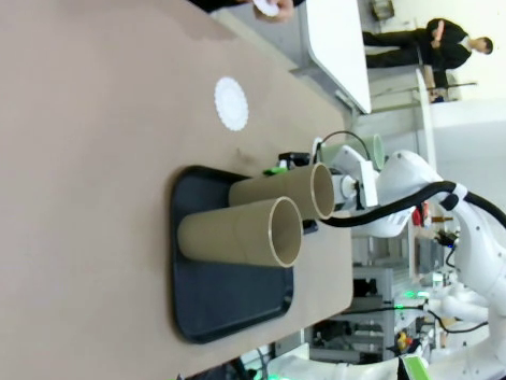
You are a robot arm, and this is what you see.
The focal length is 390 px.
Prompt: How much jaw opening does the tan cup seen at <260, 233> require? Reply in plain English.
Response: The tan cup seen at <260, 233> measures 7.1 cm across.

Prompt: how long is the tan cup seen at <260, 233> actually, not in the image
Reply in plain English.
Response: At full length, the tan cup seen at <260, 233> measures close to 17.1 cm.

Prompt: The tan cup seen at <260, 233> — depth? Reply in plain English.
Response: Along the camera's viewing axis, the tan cup seen at <260, 233> is 45.3 cm out.

